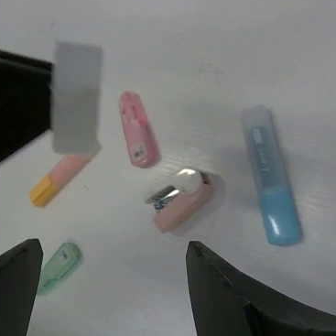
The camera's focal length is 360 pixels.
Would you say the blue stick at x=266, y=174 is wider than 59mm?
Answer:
nope
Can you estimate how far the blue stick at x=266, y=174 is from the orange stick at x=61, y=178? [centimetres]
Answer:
24cm
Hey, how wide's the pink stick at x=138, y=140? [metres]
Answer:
0.03m
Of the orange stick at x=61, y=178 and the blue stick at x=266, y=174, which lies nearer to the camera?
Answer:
the blue stick
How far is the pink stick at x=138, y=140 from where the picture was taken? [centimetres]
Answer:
37cm
